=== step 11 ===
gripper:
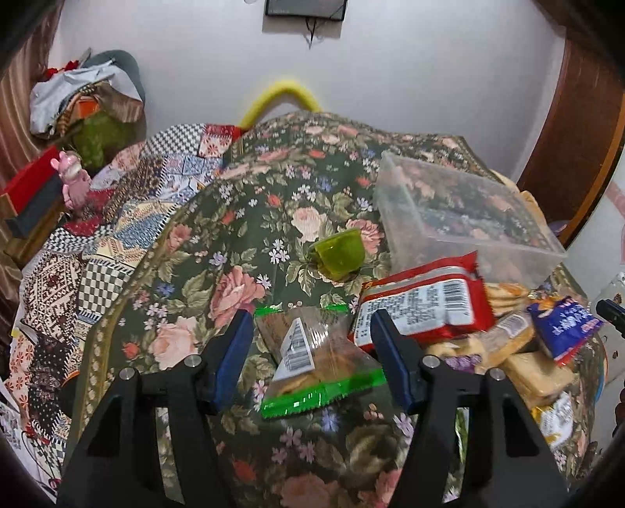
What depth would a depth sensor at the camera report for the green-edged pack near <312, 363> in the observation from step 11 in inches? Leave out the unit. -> 5.0
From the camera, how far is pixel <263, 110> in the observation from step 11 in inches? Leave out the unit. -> 46.1
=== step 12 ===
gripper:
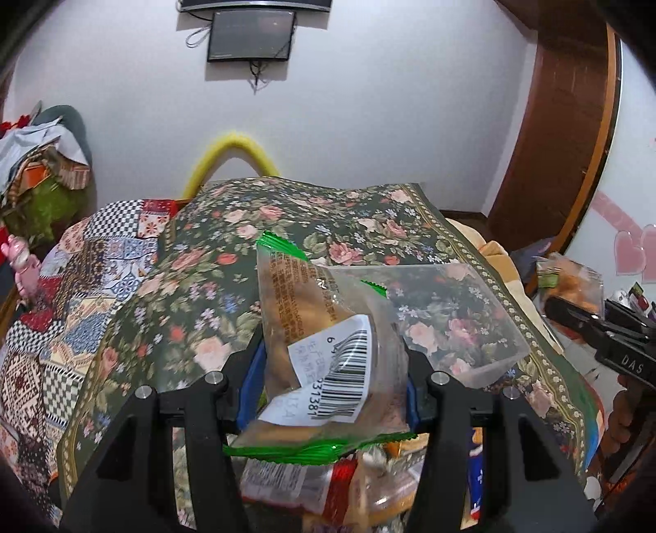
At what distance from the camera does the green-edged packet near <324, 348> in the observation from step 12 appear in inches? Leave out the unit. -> 3.1
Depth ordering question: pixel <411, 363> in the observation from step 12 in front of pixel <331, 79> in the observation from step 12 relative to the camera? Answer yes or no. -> Yes
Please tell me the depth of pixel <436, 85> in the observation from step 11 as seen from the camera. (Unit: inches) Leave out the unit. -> 42.8
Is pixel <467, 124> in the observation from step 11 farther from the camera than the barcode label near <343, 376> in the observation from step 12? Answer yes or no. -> Yes
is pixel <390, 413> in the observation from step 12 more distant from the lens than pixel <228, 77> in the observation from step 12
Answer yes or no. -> No
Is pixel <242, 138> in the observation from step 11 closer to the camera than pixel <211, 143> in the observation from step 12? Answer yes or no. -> Yes
